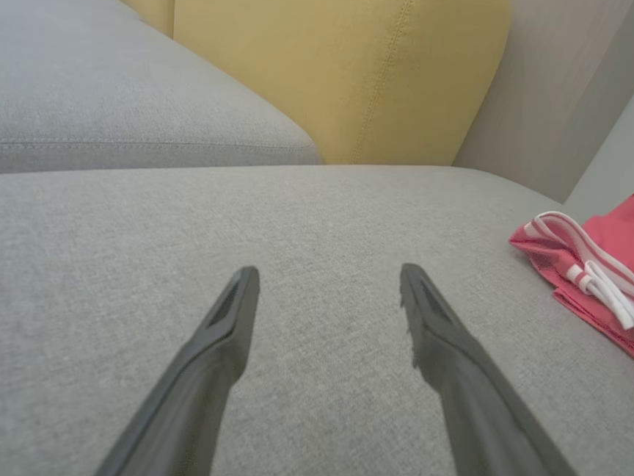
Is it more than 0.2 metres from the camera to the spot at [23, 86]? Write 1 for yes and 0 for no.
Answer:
1
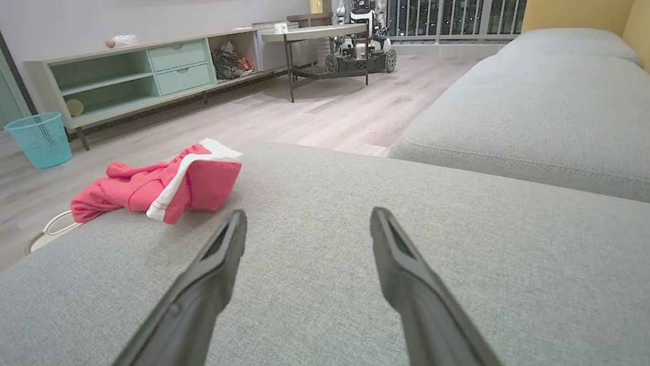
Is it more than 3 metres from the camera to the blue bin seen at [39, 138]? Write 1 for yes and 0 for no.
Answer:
0
